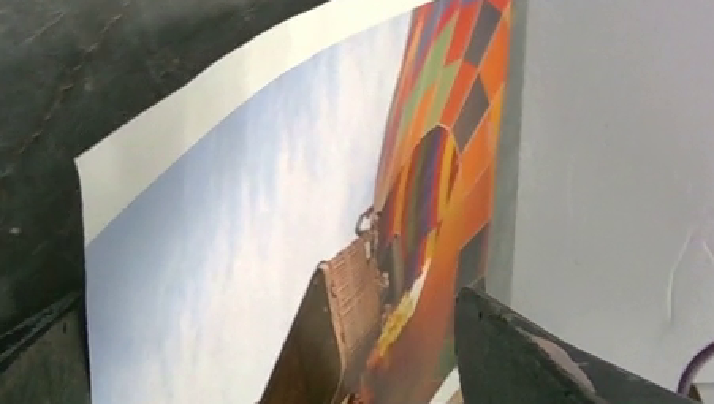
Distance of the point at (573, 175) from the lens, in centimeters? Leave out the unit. 63.7
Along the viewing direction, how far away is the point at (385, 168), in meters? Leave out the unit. 0.330
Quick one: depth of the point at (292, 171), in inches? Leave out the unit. 10.0
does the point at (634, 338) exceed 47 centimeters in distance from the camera Yes
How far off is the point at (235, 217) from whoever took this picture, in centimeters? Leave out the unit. 22.5
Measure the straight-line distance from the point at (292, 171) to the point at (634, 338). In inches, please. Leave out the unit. 21.5
